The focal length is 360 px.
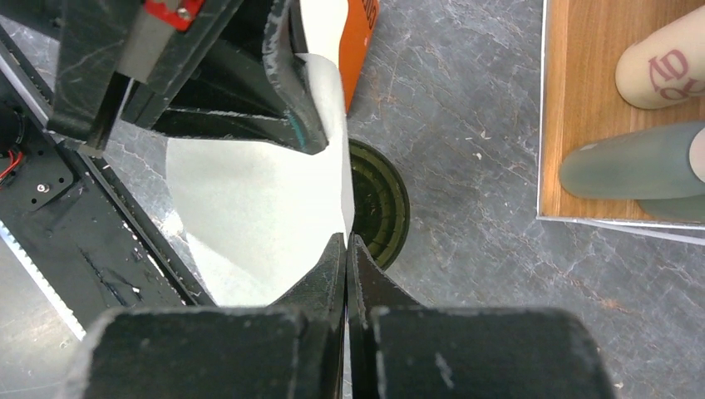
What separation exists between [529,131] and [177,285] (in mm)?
451

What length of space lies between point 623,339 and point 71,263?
65.4cm

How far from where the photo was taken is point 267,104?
0.137 meters

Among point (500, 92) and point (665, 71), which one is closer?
point (665, 71)

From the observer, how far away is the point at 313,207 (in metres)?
0.164

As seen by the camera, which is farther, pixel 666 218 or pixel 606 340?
pixel 606 340

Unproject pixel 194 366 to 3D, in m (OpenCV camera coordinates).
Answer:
(-0.014, 0.015, 0.031)

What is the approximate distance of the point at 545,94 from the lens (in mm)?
407

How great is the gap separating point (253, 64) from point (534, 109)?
0.394m

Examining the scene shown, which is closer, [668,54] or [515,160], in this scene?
[668,54]

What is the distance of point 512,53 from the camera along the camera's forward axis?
41.2 cm

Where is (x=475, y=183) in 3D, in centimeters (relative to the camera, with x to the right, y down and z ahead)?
(14.4, -2.0, 41.5)

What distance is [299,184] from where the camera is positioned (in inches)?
6.48

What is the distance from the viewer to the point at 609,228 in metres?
0.403

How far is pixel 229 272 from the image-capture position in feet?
0.551

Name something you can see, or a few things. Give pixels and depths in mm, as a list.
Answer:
- filter (250, 204): 165 mm
- dripper (377, 204): 280 mm

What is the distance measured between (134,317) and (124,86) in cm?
11.0

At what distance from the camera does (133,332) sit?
0.108ft
